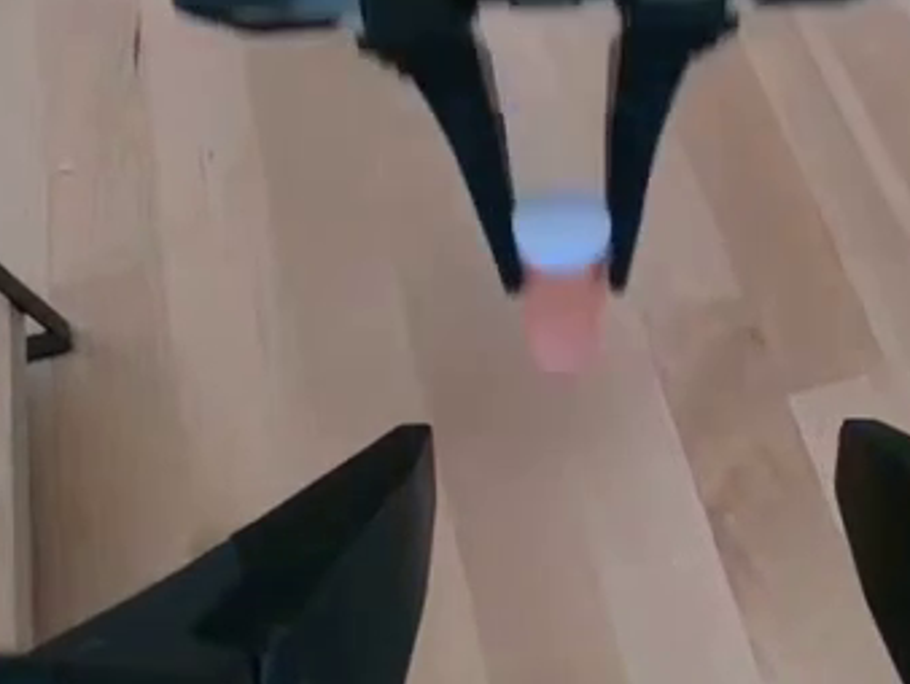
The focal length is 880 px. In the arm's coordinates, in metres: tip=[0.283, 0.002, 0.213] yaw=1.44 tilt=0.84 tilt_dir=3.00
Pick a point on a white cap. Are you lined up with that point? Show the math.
White cap: pixel (558, 219)
Spot straight below the gripper: (584, 666)
Gap right in the image ≈ -0.012 m
Gap up in the image ≈ 0.098 m
Image right, in the arm's axes = (cos(yaw), sin(yaw)) = (cos(1.44), sin(1.44)) = (0.130, 0.991)
Image up, in the arm's axes = (-sin(yaw), cos(yaw)) = (-0.991, 0.130)
Move = gap right × image right + gap up × image up = -0.012 × (0.130, 0.991) + 0.098 × (-0.991, 0.130) = (-0.099, 0.001) m
Goal = tip + move = (0.283, 0.002) + (-0.099, 0.001) = (0.184, 0.003) m
Distance to move = √((-0.099)² + 0.001²) = 0.099 m
Lined up (within 0.02 m)? 0.099 ≥ 0.02, so no
